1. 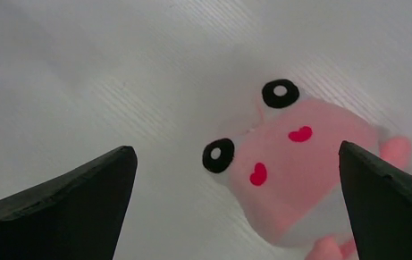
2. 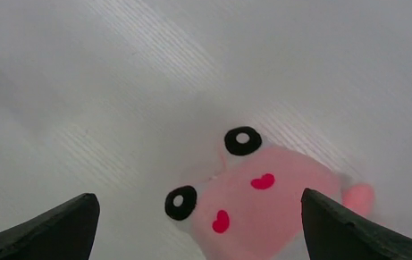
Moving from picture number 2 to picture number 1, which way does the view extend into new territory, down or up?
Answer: down
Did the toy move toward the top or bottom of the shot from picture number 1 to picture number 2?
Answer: bottom
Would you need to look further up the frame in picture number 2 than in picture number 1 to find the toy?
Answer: no
